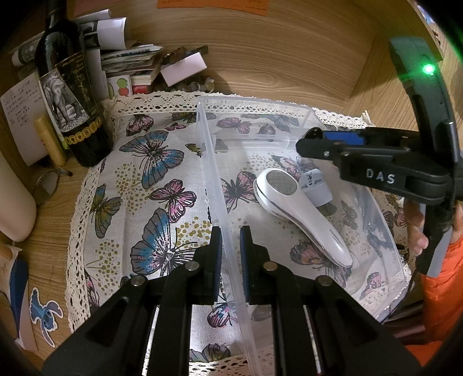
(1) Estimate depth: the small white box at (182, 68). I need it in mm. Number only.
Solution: 231
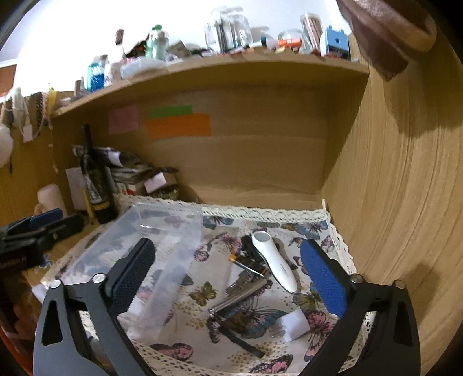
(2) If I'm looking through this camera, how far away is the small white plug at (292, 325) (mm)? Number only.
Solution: 158
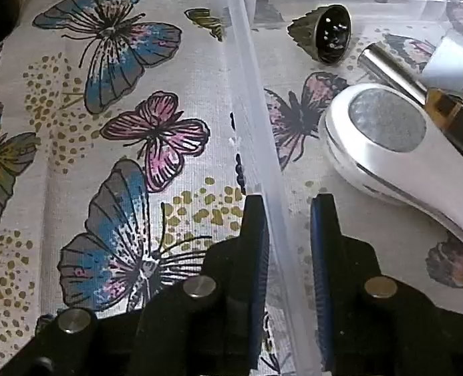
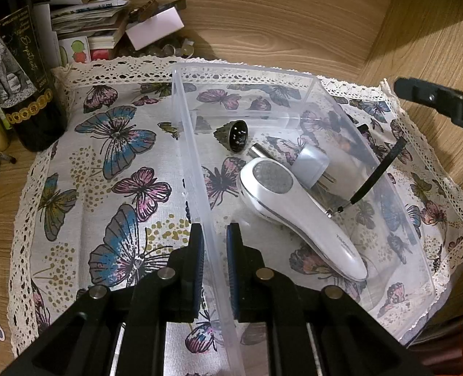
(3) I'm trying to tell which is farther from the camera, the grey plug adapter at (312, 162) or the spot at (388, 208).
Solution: grey plug adapter at (312, 162)
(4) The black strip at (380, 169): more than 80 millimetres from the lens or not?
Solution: Yes.
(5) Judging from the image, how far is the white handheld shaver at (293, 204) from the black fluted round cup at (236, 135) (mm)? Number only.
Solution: 93
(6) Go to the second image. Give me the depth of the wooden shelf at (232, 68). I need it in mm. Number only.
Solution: 233
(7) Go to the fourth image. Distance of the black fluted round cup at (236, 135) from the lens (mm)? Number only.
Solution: 218
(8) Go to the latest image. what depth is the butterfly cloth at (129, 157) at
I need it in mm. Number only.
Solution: 196
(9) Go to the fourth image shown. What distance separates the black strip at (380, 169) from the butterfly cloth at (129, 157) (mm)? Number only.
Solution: 224
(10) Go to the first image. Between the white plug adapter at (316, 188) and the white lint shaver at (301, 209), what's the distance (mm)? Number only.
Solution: 36
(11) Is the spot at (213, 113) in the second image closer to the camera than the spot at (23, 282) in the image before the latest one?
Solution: No.
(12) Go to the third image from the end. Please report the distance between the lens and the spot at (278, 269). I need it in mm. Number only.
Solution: 262
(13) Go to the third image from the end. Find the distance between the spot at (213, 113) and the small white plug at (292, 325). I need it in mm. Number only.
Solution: 478
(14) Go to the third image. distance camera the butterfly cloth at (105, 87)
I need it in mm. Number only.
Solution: 203
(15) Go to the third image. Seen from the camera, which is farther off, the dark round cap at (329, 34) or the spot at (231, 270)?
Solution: dark round cap at (329, 34)
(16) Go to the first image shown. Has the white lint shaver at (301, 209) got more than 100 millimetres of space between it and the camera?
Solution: Yes.
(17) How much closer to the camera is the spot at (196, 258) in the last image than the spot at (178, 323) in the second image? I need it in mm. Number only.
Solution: 105
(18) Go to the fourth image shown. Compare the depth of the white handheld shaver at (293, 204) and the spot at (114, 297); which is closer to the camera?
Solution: spot at (114, 297)
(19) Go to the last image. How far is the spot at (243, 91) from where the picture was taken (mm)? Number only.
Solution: 213
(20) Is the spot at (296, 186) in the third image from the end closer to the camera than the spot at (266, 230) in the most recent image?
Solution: No.
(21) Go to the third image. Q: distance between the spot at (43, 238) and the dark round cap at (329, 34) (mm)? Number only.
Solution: 174
